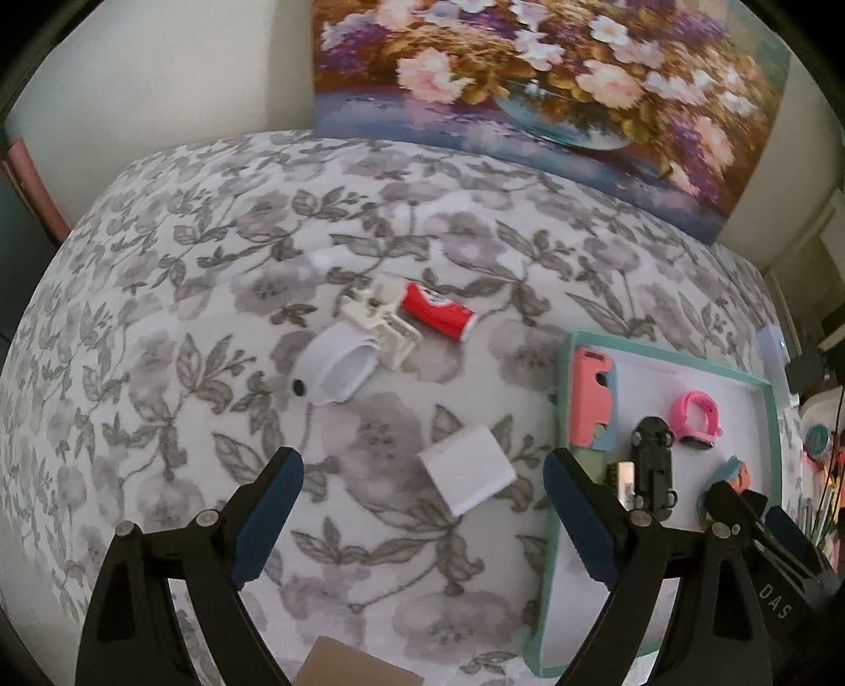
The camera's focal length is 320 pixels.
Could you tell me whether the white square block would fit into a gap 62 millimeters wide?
yep
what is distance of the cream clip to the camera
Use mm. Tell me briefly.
Close to 189 millimeters.
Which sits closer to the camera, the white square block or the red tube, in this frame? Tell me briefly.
Pretty sure it's the white square block.
